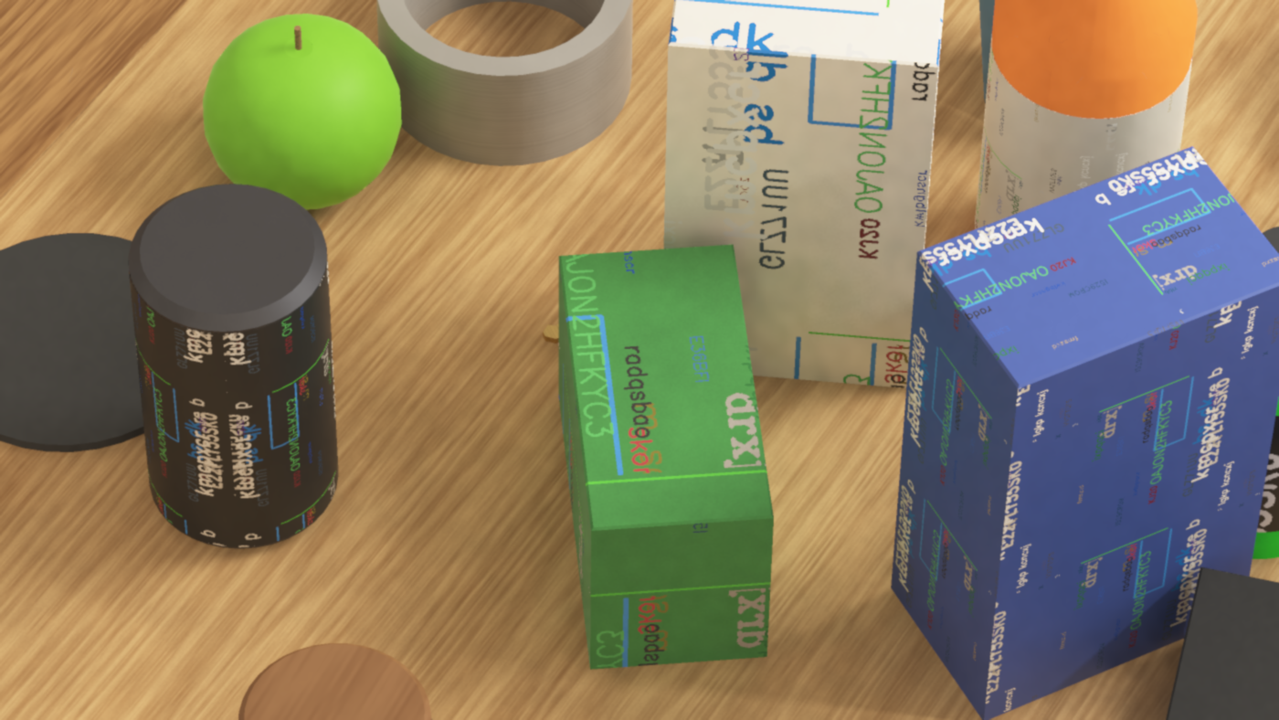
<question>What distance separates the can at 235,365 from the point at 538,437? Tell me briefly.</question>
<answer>About 0.15 m.</answer>
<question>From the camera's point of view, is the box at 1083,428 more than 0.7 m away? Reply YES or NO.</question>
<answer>YES</answer>
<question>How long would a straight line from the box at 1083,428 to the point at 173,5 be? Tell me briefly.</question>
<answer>1.63 m</answer>
